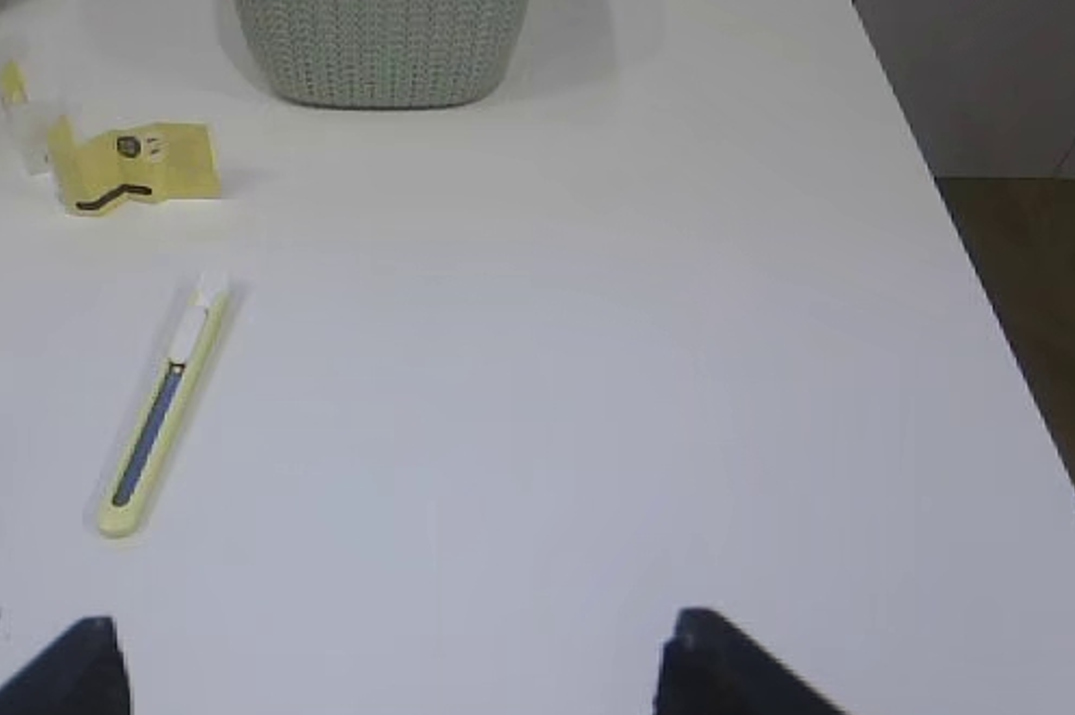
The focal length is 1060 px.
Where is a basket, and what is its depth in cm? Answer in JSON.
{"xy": [354, 22], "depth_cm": 48.1}
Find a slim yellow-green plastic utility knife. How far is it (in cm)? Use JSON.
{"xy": [157, 430], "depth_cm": 39.8}
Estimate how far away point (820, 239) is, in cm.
47.7
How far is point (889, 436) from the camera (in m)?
0.410
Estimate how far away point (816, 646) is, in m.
0.356
